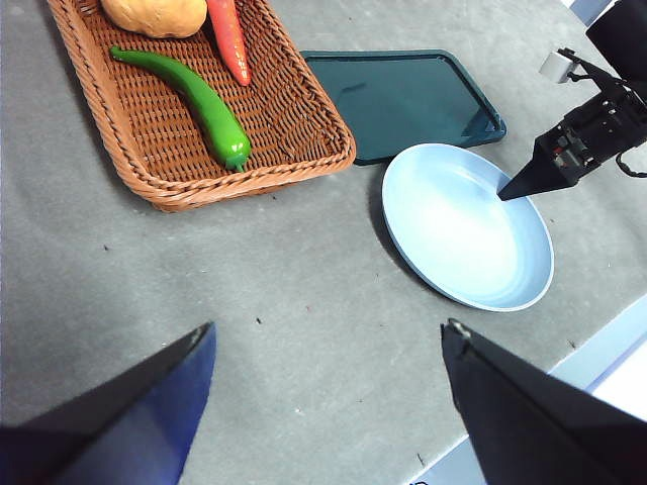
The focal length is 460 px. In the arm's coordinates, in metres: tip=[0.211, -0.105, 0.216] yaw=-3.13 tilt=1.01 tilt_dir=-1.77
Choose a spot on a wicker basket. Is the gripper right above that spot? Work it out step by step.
Wicker basket: at (253, 172)
Spot straight below the gripper: (225, 465)
Error right in the image ≈ -0.016 m (measured parallel to the ground, though from here the point appears right of the landing spot)
Error up in the image ≈ 0.182 m
Image right, in the arm's axes = (cos(yaw), sin(yaw)) = (cos(-3.13), sin(-3.13)) = (-1.000, -0.012)
Image up, in the arm's axes = (-sin(yaw), cos(yaw)) = (0.012, -1.000)
Move = error right × image right + error up × image up = -0.016 × (-1.000, -0.012) + 0.182 × (0.012, -1.000) = (0.018, -0.182) m
Goal = tip + move = (0.211, -0.105) + (0.018, -0.182) = (0.229, -0.287) m
Length of the move = √(0.018² + (-0.182)²) = 0.183 m
Lined up (within 0.02 m)? 0.183 ≥ 0.02, so no
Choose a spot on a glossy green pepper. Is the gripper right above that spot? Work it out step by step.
Glossy green pepper: at (193, 101)
Spot straight below the gripper: (225, 465)
Error right in the image ≈ -0.071 m
Error up in the image ≈ 0.273 m
Image right, in the arm's axes = (cos(yaw), sin(yaw)) = (cos(-3.13), sin(-3.13)) = (-1.000, -0.012)
Image up, in the arm's axes = (-sin(yaw), cos(yaw)) = (0.012, -1.000)
Move = error right × image right + error up × image up = -0.071 × (-1.000, -0.012) + 0.273 × (0.012, -1.000) = (0.074, -0.272) m
Goal = tip + move = (0.211, -0.105) + (0.074, -0.272) = (0.285, -0.377) m
Length of the move = √(0.074² + (-0.272)²) = 0.282 m
Lined up (within 0.02 m)? 0.282 ≥ 0.02, so no
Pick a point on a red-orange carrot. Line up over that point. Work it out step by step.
Red-orange carrot: at (232, 41)
Spot straight below the gripper: (225, 465)
Error right in the image ≈ -0.051 m
Error up in the image ≈ 0.364 m
Image right, in the arm's axes = (cos(yaw), sin(yaw)) = (cos(-3.13), sin(-3.13)) = (-1.000, -0.012)
Image up, in the arm's axes = (-sin(yaw), cos(yaw)) = (0.012, -1.000)
Move = error right × image right + error up × image up = -0.051 × (-1.000, -0.012) + 0.364 × (0.012, -1.000) = (0.055, -0.363) m
Goal = tip + move = (0.211, -0.105) + (0.055, -0.363) = (0.266, -0.468) m
Length of the move = √(0.055² + (-0.363)²) = 0.367 m
Lined up before the move (within 0.02 m)? 0.367 ≥ 0.02, so no
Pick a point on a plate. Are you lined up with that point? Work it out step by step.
Plate: at (466, 233)
Spot straight below the gripper: (225, 465)
Error right in the image ≈ 0.220 m
Error up in the image ≈ 0.233 m
Image right, in the arm's axes = (cos(yaw), sin(yaw)) = (cos(-3.13), sin(-3.13)) = (-1.000, -0.012)
Image up, in the arm's axes = (-sin(yaw), cos(yaw)) = (0.012, -1.000)
Move = error right × image right + error up × image up = 0.220 × (-1.000, -0.012) + 0.233 × (0.012, -1.000) = (-0.217, -0.236) m
Goal = tip + move = (0.211, -0.105) + (-0.217, -0.236) = (-0.006, -0.341) m
Length of the move = √((-0.217)² + (-0.236)²) = 0.321 m
Lined up (within 0.02 m)? 0.321 ≥ 0.02, so no
